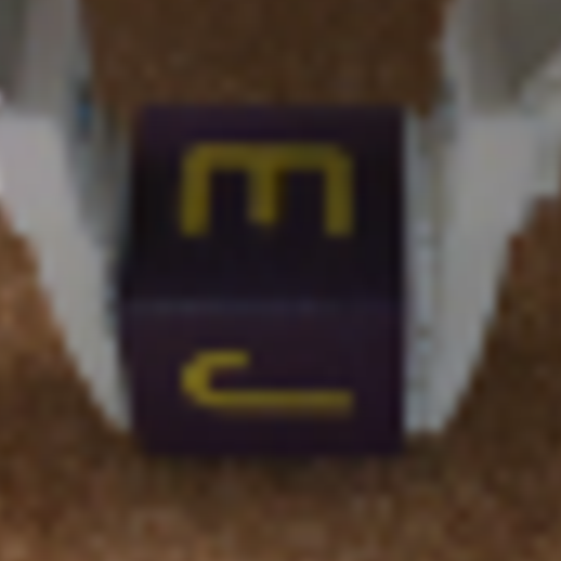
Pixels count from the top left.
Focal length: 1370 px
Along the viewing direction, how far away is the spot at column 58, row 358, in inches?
8.1 in.
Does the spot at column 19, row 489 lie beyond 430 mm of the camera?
No.
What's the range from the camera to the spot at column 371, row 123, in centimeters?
19.4 cm.
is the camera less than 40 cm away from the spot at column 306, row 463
Yes.
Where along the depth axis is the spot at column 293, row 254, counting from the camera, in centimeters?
18.0 cm.
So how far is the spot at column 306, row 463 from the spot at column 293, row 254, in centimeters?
2.8 cm.
